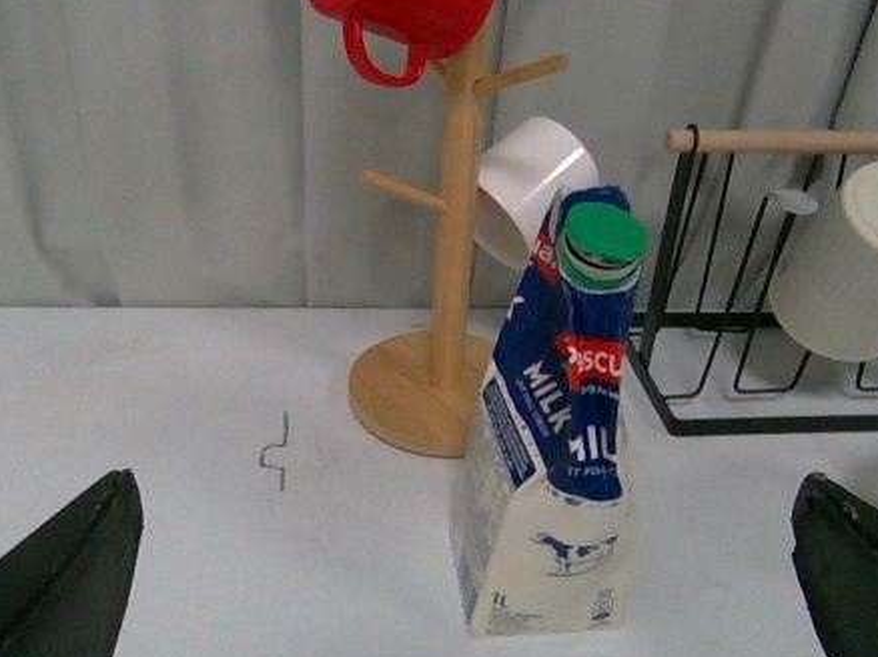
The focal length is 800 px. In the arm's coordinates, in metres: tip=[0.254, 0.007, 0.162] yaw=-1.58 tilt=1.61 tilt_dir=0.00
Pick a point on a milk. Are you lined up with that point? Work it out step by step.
Milk: at (550, 441)
Where the gripper would land if it went straight down: below the image
Gap right in the image ≈ 0.062 m
Gap up in the image ≈ 0.174 m
Image right, in the arm's axes = (cos(yaw), sin(yaw)) = (cos(-1.58), sin(-1.58)) = (-0.009, -1.000)
Image up, in the arm's axes = (-sin(yaw), cos(yaw)) = (1.000, -0.009)
Move = gap right * image right + gap up * image up = 0.062 * (-0.009, -1.000) + 0.174 * (1.000, -0.009) = (0.173, -0.064) m
Goal = tip + move = (0.254, 0.007) + (0.173, -0.064) = (0.427, -0.057) m
Length of the move = sqrt(0.173^2 + (-0.064)^2) = 0.184 m
Lined up (within 0.02 m)? 0.184 >= 0.02, so no
